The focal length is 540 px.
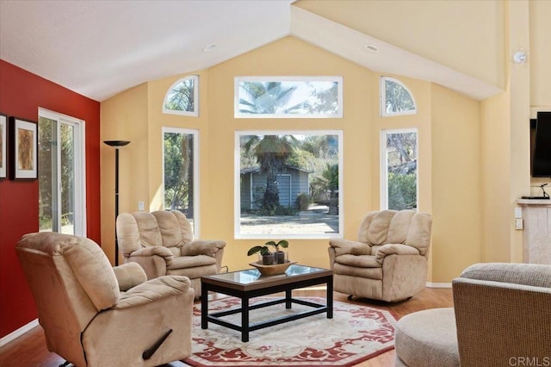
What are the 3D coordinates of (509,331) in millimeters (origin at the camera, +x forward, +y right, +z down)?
(2180, 949, 599)

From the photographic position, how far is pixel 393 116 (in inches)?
293

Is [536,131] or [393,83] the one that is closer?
[536,131]

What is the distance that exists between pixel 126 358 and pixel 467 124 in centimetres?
531

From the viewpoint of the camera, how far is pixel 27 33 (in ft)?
14.1

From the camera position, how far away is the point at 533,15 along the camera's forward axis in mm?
6117

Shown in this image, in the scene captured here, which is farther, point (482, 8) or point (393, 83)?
point (393, 83)

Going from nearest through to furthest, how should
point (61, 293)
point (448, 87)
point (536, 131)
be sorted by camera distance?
point (61, 293) < point (536, 131) < point (448, 87)

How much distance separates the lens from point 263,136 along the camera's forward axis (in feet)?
25.3

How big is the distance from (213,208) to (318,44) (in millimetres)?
2727

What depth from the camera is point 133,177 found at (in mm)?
7211

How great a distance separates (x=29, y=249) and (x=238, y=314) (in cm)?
256

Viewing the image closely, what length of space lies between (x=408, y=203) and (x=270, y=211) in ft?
6.38

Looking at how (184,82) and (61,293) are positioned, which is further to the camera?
(184,82)

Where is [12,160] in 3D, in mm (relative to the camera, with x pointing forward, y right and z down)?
(4781, -2341, -203)

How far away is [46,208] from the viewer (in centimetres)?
569

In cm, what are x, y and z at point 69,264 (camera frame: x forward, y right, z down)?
(337, -129, 50)

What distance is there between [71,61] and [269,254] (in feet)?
8.94

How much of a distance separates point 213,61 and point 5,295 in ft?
13.4

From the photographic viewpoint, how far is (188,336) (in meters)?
3.95

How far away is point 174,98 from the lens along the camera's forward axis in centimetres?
746

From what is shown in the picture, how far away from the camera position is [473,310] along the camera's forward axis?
2277 mm

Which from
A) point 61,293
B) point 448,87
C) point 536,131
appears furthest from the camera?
point 448,87
